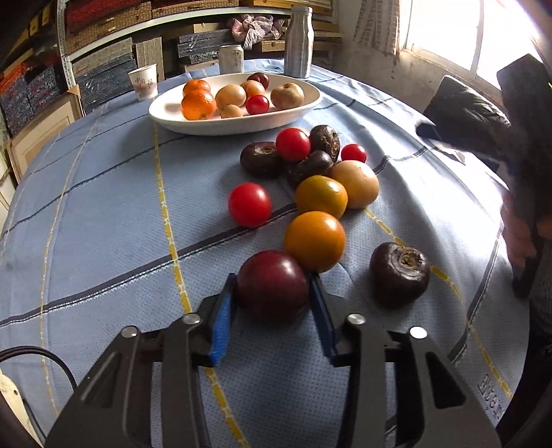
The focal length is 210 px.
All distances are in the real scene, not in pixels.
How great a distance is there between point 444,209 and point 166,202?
272 millimetres

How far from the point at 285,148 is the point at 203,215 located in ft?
0.279

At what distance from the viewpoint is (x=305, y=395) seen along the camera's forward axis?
82 mm

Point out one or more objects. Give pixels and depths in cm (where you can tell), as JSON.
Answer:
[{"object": "can", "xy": [232, 59], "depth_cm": 39.6}, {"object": "metal bottle", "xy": [298, 41]}, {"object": "orange fruit", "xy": [315, 240], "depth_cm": 10.8}, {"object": "white bowl", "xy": [179, 122], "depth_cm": 18.8}, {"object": "paper cup", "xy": [143, 81], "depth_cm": 32.8}, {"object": "dark red plum", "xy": [273, 284], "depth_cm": 9.6}]

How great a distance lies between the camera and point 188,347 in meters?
0.061

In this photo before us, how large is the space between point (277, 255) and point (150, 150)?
8.66 inches

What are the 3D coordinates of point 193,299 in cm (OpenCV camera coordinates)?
(-4.9, 4.5, 12.0)

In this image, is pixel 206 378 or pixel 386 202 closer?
pixel 206 378

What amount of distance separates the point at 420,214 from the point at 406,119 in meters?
0.281

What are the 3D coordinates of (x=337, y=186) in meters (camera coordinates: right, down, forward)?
(0.044, -0.027, 0.138)

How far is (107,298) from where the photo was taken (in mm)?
112

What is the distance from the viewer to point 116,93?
2.635 feet

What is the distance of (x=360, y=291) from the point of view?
0.395ft

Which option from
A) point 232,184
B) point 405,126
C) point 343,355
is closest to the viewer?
point 343,355

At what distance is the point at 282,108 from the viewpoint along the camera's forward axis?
10.05 inches

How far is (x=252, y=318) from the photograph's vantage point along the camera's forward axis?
11.3 cm

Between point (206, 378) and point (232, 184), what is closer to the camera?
point (206, 378)

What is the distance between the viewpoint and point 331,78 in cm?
44.4
